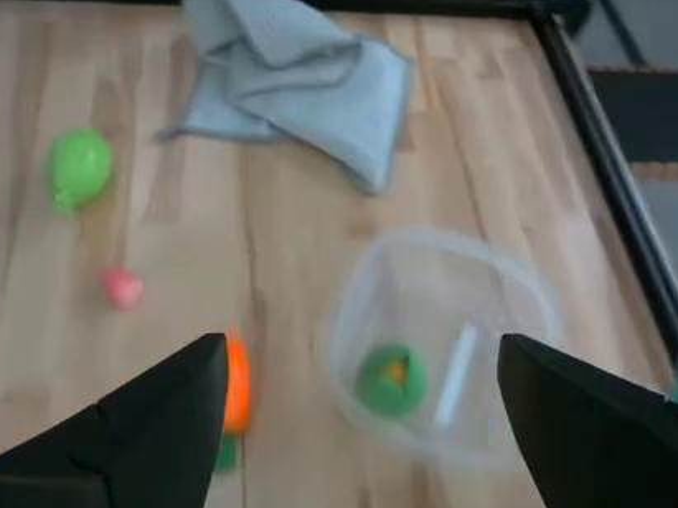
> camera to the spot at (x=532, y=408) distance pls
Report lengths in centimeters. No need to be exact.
I'd say 10 centimeters.
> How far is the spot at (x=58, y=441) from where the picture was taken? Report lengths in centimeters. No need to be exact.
The depth is 6 centimeters.
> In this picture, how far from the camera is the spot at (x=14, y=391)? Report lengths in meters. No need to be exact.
0.37 meters or so.
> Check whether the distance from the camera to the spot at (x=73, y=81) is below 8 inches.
no
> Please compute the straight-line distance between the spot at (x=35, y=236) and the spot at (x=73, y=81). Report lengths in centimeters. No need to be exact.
They're about 17 centimeters apart.
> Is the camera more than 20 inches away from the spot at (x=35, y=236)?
no
